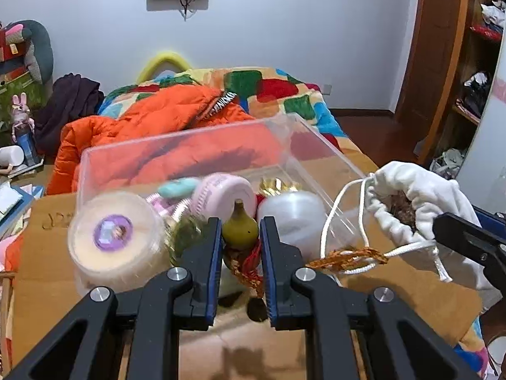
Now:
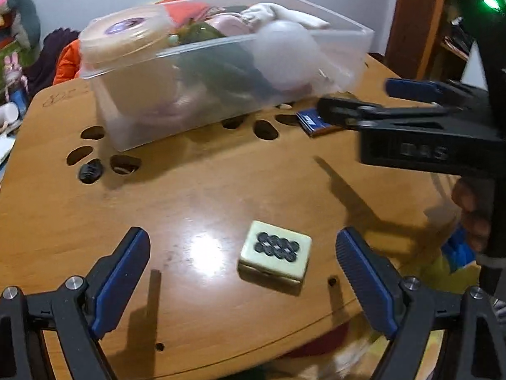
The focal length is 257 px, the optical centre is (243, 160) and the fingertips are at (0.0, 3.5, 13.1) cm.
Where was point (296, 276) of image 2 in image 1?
out of view
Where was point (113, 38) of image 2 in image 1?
[102, 259]
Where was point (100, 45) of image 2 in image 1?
[90, 268]
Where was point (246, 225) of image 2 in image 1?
out of view
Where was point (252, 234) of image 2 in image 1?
out of view
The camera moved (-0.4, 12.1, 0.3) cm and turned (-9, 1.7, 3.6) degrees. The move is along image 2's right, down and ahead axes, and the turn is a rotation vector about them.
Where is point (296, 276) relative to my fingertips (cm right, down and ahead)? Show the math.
In image 1: out of view, so can't triangulate
Depth ≈ 11.2 cm
Right of the camera ≈ 2.6 cm
Down from the camera ≈ 5.6 cm
From the fingertips = (right, down, depth) - fingertips = (2.6, 5.6, 11.2) - (0.0, 3.5, 13.1) = (2.6, 2.1, -1.9) cm
If I closed now, would that point be between the fingertips? maybe
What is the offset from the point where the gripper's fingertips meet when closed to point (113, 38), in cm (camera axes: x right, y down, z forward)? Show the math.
In image 1: (102, 259)
Lens distortion: too large to triangulate
Depth ≈ 12.7 cm
Right of the camera ≈ -7.8 cm
Down from the camera ≈ -7.3 cm
From the fingertips = (right, down, depth) - fingertips = (-7.8, -7.3, 12.7) - (0.0, 3.5, 13.1) = (-7.8, -10.8, -0.4) cm
If I closed now, would that point be between the fingertips? no
